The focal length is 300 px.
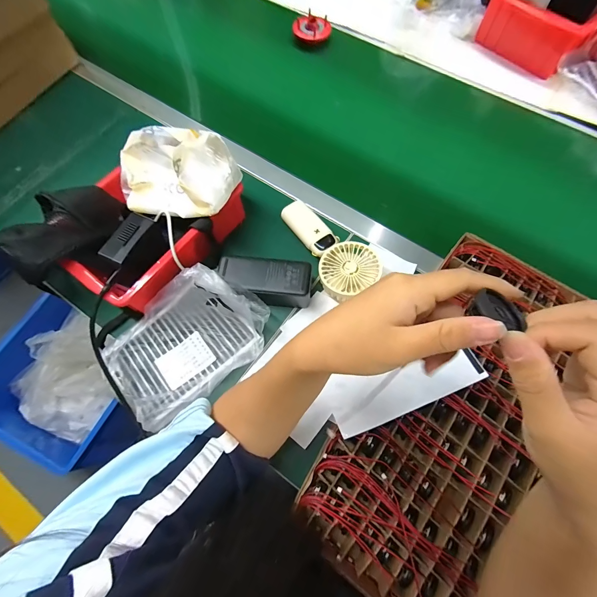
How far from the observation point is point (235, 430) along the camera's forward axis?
0.920 ft

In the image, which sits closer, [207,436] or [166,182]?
[207,436]

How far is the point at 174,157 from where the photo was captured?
372 mm

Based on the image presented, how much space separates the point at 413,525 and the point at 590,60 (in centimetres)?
91.0

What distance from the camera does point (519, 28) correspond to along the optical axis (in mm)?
617

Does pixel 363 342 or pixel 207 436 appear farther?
pixel 207 436

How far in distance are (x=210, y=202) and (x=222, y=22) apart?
4.040 feet

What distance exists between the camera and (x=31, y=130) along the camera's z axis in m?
0.617

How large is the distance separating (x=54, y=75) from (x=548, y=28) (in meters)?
1.006

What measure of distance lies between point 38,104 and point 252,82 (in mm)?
1007

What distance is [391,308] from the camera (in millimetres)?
169

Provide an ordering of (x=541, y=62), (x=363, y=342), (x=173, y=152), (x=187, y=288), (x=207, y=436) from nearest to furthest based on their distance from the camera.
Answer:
(x=363, y=342) → (x=207, y=436) → (x=173, y=152) → (x=187, y=288) → (x=541, y=62)

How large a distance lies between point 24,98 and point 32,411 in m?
0.818

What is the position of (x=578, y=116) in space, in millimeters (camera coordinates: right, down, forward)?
(547, -353, 577)

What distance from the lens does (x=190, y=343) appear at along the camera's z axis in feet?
1.363

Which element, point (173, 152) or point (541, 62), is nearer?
point (173, 152)

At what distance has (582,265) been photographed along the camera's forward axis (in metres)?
1.163

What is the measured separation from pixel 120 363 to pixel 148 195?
24.1 centimetres

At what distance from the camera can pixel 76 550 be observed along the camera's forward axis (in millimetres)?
169

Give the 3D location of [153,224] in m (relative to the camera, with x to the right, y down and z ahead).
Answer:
(-0.189, -0.095, 0.402)

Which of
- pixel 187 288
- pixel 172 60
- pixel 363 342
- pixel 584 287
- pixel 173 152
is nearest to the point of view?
pixel 363 342

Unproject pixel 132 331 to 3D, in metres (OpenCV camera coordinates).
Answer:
(-0.225, 0.047, 0.414)

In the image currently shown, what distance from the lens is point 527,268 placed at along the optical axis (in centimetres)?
40.4
